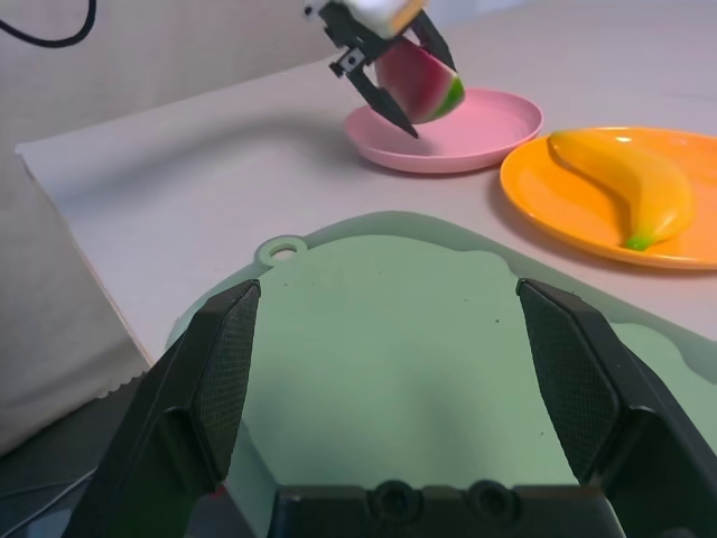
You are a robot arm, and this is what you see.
Question: Can you see whether point [170, 469] or point [508, 455] is farther from the camera?
Answer: Point [508, 455].

Question: From where the camera stands, is point [406, 385] or point [180, 141] closer?
Answer: Point [406, 385].

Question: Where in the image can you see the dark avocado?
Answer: I can't see the dark avocado here.

Question: Point to a pink plate, then give the depth in inches.
Answer: [483, 130], 16.6 in

